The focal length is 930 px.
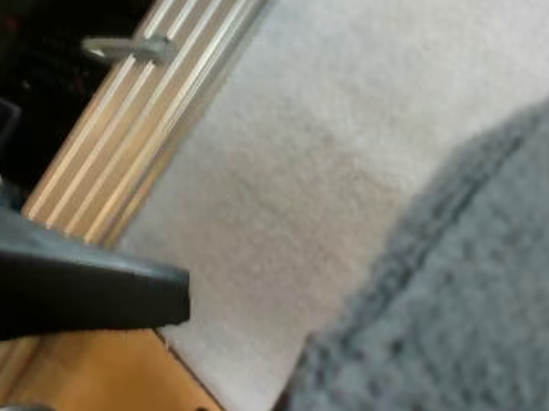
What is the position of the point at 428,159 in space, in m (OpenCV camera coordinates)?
(0.082, -0.024, 0.491)

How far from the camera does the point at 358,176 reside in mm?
516

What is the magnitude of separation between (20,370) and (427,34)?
0.355 meters

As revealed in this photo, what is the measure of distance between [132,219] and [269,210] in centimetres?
11.3

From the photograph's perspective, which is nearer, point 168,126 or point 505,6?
point 505,6

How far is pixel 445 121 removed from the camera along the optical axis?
19.29 inches

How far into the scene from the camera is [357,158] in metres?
0.519

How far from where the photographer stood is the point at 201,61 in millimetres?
600

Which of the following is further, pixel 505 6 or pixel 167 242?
pixel 167 242

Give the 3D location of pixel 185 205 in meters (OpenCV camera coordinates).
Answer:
(-0.056, 0.000, 0.589)

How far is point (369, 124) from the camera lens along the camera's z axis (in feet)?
1.702

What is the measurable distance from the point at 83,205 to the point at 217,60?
137 mm

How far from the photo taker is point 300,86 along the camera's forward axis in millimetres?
554

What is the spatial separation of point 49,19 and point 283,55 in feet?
2.220

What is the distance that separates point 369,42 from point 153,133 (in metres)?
0.161

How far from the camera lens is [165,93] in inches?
24.03

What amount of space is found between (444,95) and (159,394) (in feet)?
0.809

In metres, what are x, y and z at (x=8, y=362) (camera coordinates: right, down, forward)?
(-0.180, 0.107, 0.652)

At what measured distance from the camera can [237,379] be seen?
1.754 ft

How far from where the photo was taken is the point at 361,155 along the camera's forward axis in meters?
0.518
